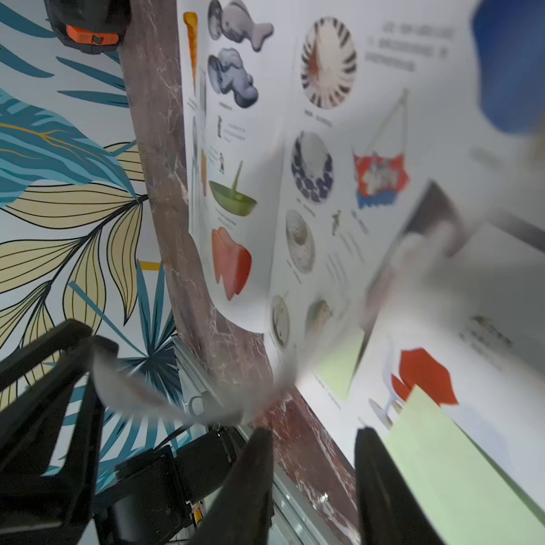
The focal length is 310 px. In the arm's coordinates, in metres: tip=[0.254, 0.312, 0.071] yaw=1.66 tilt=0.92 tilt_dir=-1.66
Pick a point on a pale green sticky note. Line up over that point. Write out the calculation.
Pale green sticky note: pixel (475, 512)
Spot straight below the gripper: (427, 367)
Offset right in the image ≈ 0.029 m
Offset up in the image ≈ -0.051 m
Image right, in the arm's axes = (cos(yaw), sin(yaw)) = (cos(1.66), sin(1.66)) = (-0.089, 0.996)
Image up, in the arm's axes = (-sin(yaw), cos(yaw)) = (-0.996, -0.089)
Move = offset right × image right + offset up × image up = 0.029 × (-0.089, 0.996) + (-0.051) × (-0.996, -0.089) = (0.048, 0.033) m
New position = tip + move = (0.254, 0.312) + (0.048, 0.033) = (0.302, 0.345) m
Distance to move = √(0.048² + 0.033²) = 0.058 m
Lined up already (within 0.02 m)? 0.058 ≥ 0.02, so no
